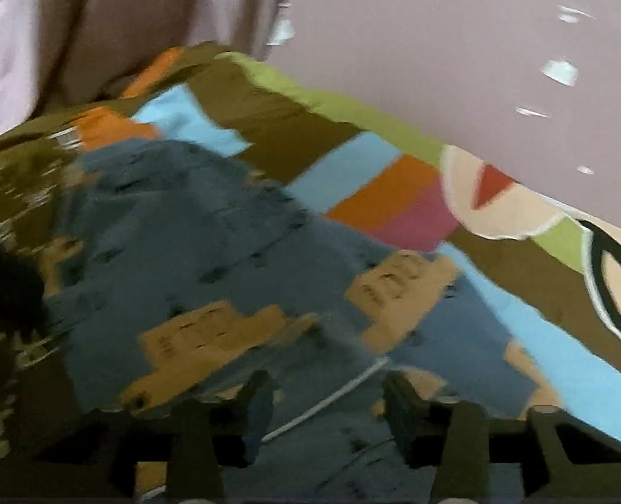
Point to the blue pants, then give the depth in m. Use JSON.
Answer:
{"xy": [216, 246], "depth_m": 0.263}

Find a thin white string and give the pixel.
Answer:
[335, 397]

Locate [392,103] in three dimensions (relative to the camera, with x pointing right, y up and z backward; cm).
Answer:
(8.7, 16.1, -45.9)

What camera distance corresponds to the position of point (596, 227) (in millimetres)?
306

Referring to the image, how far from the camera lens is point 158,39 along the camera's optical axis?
21.09 inches

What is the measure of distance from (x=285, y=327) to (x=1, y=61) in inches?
19.62

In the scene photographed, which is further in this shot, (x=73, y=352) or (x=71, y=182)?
(x=71, y=182)

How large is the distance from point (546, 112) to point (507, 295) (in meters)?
0.21

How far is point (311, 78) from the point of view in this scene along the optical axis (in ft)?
1.66

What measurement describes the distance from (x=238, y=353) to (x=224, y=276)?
5.3 centimetres

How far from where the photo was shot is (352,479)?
168 mm

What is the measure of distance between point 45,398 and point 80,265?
0.09m

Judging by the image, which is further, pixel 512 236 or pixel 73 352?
pixel 512 236

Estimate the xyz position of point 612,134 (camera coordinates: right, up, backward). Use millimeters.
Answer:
(274, 112, -329)

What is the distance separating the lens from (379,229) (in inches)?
11.73

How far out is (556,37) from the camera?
322 mm

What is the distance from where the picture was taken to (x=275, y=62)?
52.3cm

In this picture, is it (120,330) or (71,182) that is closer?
(120,330)

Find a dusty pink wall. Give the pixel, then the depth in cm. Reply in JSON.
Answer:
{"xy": [503, 61], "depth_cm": 36.5}

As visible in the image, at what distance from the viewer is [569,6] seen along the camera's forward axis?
11.79 inches
